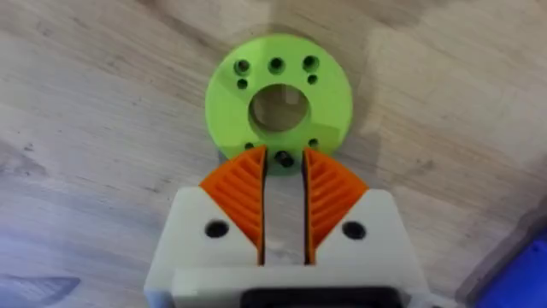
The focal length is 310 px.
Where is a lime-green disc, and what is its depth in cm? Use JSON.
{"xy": [279, 59], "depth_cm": 19.0}
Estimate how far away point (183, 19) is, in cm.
18.4
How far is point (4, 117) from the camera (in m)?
0.204
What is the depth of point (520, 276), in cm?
25.4
